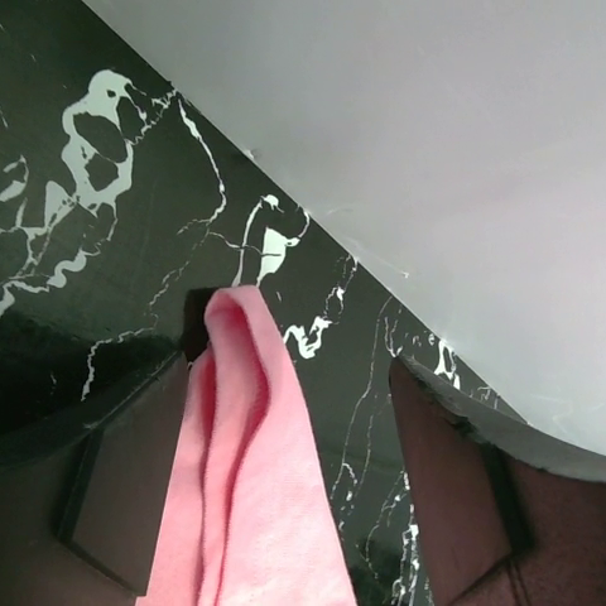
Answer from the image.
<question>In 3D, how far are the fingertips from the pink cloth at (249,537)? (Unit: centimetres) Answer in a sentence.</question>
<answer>The pink cloth sits 6.8 centimetres from the gripper's fingertips.</answer>
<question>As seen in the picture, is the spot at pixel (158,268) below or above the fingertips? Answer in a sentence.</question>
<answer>In the picture, the spot at pixel (158,268) is above the fingertips.</answer>
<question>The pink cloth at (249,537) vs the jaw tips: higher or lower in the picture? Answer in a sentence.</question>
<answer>In the picture, the pink cloth at (249,537) appears lower than the jaw tips.</answer>
